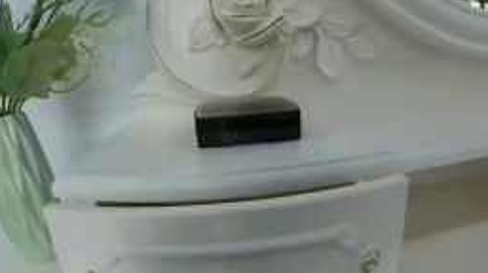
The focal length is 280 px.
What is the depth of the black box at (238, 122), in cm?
16.5
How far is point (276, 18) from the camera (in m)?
0.22
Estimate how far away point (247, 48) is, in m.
0.23
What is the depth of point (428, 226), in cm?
21.2
